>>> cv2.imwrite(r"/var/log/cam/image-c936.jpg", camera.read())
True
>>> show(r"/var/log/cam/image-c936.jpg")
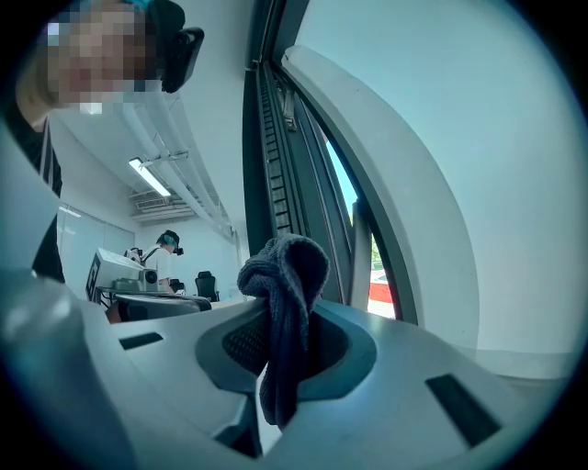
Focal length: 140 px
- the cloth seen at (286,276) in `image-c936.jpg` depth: 7.7 cm
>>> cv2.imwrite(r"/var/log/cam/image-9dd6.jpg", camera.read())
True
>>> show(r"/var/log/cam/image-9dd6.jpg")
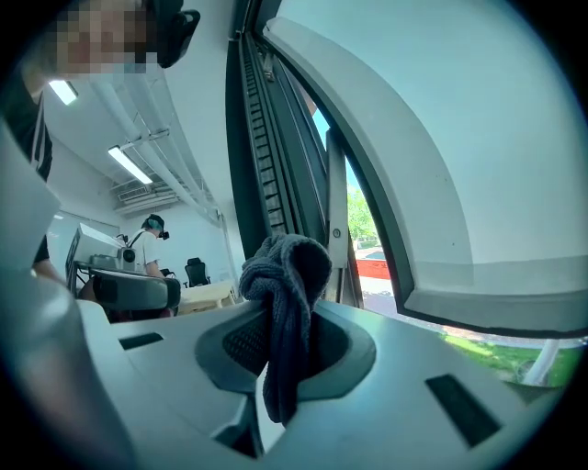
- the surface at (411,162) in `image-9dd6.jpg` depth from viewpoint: 13.7 cm
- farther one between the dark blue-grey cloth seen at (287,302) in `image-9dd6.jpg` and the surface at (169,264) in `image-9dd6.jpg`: the surface at (169,264) in `image-9dd6.jpg`
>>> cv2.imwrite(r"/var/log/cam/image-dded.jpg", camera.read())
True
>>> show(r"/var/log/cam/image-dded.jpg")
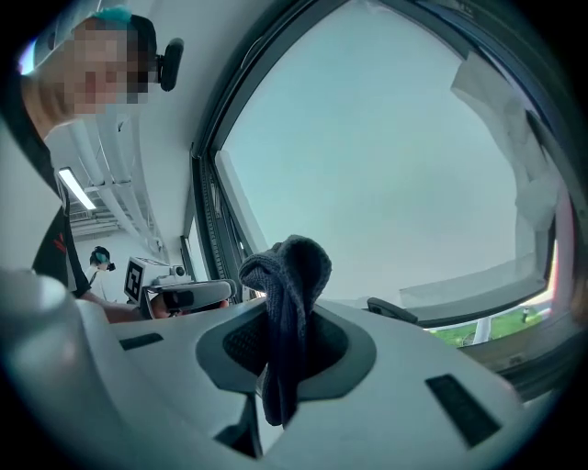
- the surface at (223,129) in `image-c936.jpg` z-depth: 51.6 cm
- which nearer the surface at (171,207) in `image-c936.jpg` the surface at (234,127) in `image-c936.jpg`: the surface at (234,127) in `image-c936.jpg`
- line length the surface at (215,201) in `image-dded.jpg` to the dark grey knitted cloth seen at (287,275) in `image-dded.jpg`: 55.8 cm
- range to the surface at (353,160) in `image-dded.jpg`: 25.7 cm
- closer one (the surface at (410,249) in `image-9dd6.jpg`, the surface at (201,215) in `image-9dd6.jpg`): the surface at (410,249) in `image-9dd6.jpg`
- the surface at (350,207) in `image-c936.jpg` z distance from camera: 19.3 cm
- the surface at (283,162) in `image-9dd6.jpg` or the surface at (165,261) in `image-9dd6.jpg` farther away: the surface at (165,261) in `image-9dd6.jpg`
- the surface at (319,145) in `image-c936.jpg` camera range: 22.9 cm
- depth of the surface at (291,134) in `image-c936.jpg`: 20.3 cm
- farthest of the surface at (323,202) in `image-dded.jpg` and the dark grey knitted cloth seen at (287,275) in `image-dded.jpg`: the surface at (323,202) in `image-dded.jpg`
